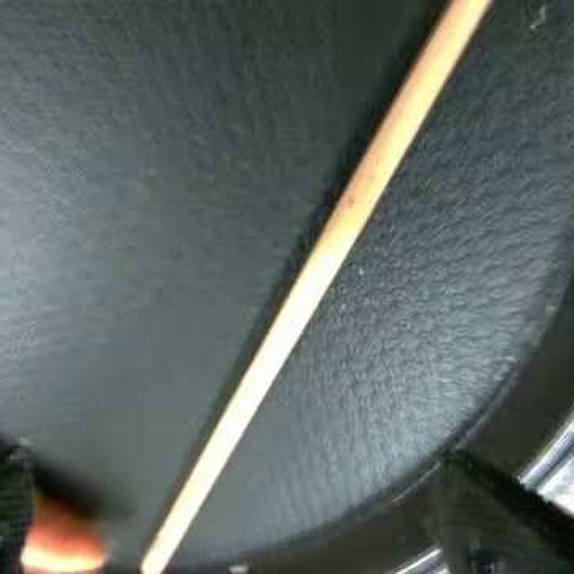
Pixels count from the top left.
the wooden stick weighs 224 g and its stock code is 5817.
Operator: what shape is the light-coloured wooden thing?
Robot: it's long, thin and straight.
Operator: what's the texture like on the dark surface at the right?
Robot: bumpy, with lots of small dimples
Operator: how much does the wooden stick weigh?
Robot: 224 g
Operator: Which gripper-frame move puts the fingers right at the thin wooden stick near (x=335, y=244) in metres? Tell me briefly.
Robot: It needs 0.026 meters right, 0.026 meters up and 0.053 meters forward.
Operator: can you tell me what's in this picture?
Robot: a thin wooden stick lies diagonally across a dark textured surface with a curved rim, and there's something orange at the bottom left.
